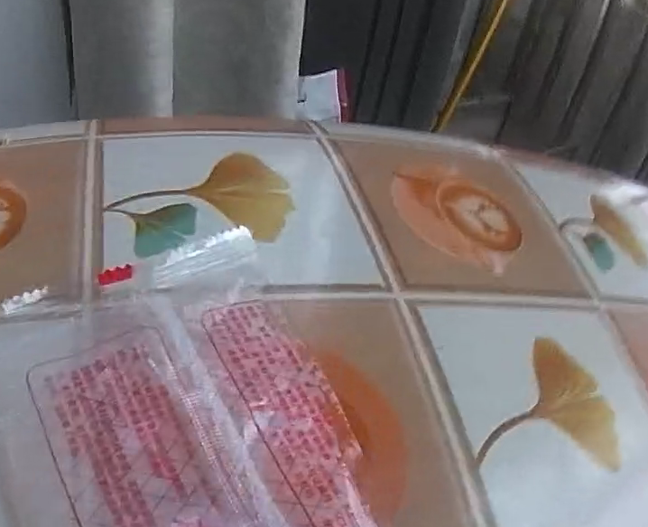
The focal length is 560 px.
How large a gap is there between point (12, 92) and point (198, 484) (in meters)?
0.626

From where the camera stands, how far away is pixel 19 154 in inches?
8.04

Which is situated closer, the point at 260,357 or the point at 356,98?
the point at 260,357

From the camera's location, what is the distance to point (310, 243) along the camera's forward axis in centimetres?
19.4

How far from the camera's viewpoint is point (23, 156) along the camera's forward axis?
0.203 meters

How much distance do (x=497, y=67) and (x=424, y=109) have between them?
0.763m

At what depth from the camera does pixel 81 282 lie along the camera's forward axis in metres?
0.158

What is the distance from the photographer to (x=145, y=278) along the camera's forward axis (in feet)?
0.540

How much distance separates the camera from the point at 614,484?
0.506 ft

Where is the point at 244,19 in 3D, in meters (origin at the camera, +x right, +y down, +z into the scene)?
(-0.071, -0.283, 0.591)

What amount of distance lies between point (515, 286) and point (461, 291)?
2.8cm

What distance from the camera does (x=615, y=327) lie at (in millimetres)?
212

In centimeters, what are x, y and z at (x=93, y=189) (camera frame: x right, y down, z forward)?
(-8.3, -3.0, 19.3)

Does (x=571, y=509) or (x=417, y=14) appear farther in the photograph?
(x=417, y=14)

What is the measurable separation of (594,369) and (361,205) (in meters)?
0.108

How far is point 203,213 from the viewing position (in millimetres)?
194

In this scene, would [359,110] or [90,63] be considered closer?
[90,63]

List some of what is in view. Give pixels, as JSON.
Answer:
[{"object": "clear plastic wrapper", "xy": [203, 491]}]
